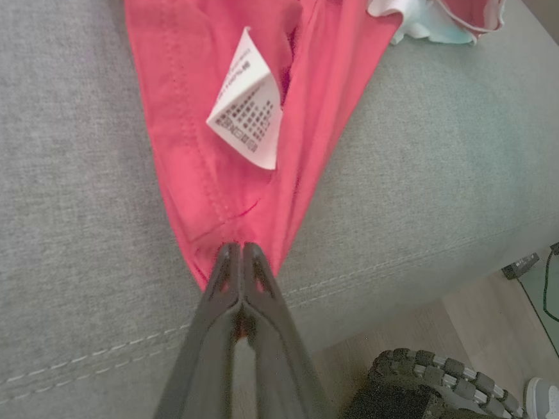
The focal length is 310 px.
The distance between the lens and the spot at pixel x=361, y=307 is 168 millimetres.
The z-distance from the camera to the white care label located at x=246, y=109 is 124 millimetres.
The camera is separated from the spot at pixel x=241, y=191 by 130 millimetres.
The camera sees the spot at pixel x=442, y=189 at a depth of 218 millimetres.
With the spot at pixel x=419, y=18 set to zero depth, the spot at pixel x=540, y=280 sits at 584 millimetres.
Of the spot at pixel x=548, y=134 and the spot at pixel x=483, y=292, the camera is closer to the spot at pixel x=548, y=134.
